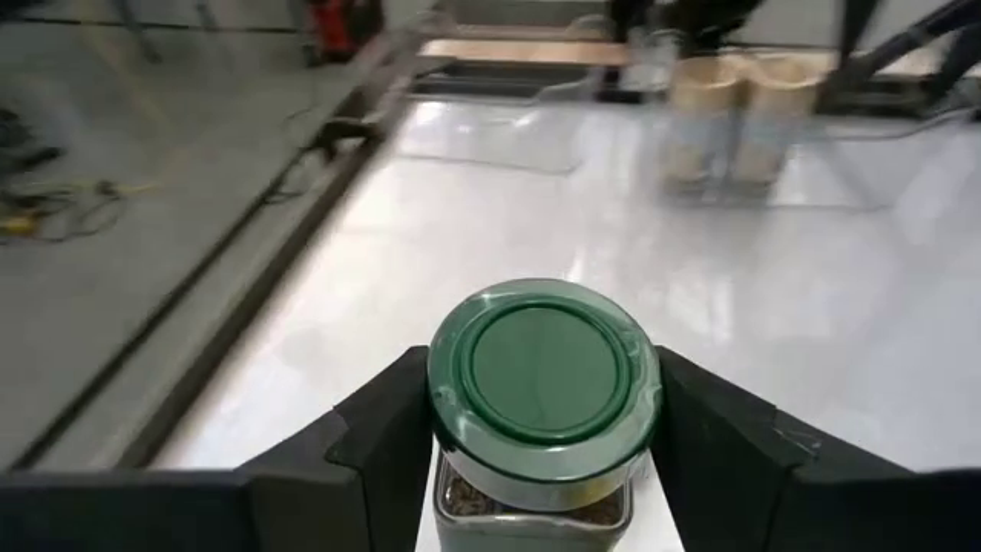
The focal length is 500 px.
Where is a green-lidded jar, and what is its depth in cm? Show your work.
Pixel: (543, 358)
Edges: (544, 279), (544, 511)
Size in the image = 511 - 279 = 232 px
True size ≈ 4.3 cm
Depth = focal length · true size / size in the image = 500 · 4.3 / 232 = 9.3 cm
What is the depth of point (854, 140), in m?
0.53
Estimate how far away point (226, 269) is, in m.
1.71
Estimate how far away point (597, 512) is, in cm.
9.3
